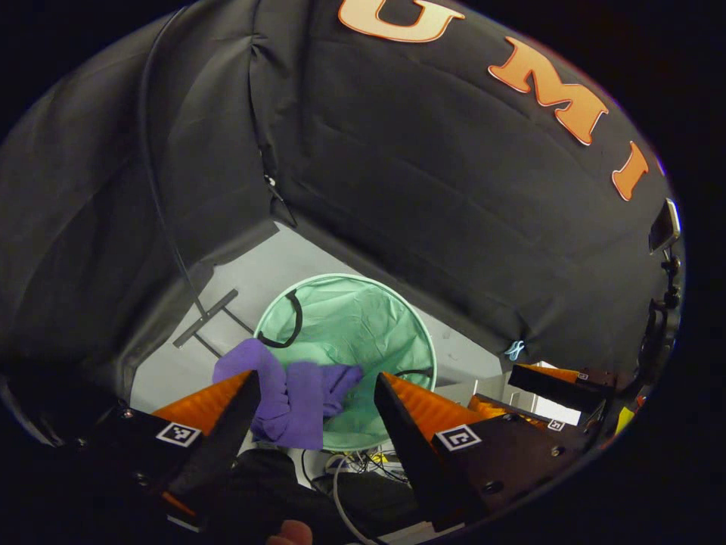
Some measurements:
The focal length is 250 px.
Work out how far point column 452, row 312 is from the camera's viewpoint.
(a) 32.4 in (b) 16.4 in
(a) 32.4 in
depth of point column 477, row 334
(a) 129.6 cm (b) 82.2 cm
(b) 82.2 cm
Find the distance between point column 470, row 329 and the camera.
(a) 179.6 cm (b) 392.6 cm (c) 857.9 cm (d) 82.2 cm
(d) 82.2 cm
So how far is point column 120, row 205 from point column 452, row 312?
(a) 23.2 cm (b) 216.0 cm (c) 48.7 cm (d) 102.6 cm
(d) 102.6 cm
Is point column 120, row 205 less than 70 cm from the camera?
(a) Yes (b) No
(a) Yes
